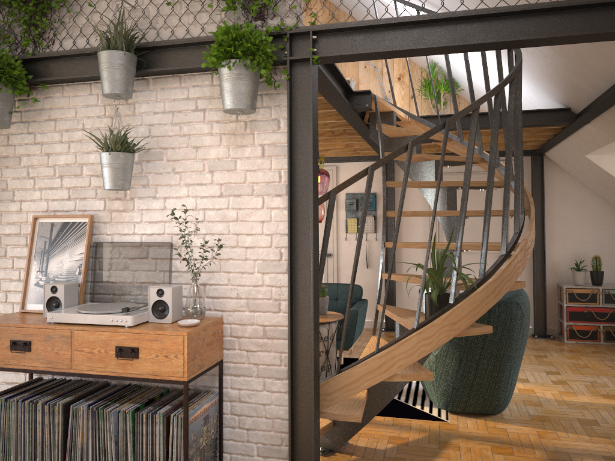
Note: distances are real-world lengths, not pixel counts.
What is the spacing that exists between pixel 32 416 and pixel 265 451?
4.05 feet

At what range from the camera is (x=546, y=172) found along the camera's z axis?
6.98 meters

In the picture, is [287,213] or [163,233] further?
[163,233]

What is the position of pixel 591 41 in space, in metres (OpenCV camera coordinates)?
(1.37, -0.80, 2.57)

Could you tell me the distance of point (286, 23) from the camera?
9.57 feet

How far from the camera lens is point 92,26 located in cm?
324

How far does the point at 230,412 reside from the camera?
2.95 m

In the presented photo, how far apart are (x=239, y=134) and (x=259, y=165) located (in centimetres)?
22

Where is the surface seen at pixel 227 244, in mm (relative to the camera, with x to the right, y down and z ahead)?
(-446, 206, 2985)

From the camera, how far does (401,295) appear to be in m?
7.40

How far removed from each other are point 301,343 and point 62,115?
2016mm

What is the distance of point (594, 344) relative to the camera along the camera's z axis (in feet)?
21.1

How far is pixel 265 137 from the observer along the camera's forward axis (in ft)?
9.66

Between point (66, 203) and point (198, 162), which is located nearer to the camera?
point (198, 162)

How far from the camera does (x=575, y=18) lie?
8.31 feet

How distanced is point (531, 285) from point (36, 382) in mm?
5950

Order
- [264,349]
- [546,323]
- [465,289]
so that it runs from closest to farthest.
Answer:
[264,349], [465,289], [546,323]

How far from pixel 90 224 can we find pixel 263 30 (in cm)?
151

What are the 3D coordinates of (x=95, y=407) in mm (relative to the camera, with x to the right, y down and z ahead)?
(-1067, 1003, 2674)

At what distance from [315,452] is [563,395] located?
111 inches

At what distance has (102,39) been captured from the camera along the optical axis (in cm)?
292

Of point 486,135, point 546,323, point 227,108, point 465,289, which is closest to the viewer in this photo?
point 227,108

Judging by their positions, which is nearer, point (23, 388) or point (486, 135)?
point (23, 388)
